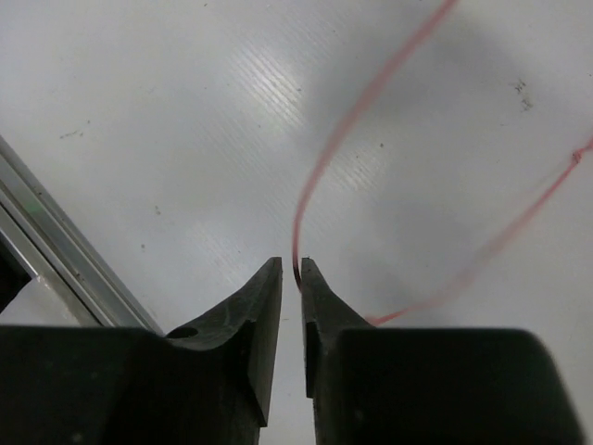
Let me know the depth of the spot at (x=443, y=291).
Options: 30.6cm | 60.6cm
30.6cm

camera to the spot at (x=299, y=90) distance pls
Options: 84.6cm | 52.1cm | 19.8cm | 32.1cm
32.1cm

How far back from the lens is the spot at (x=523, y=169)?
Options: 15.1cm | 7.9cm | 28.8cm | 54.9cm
28.8cm

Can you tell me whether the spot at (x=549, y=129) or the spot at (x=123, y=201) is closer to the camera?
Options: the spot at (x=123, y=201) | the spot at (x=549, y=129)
the spot at (x=549, y=129)

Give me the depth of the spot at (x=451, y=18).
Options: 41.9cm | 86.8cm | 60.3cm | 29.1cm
29.1cm

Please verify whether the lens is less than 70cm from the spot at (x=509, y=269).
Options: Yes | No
Yes

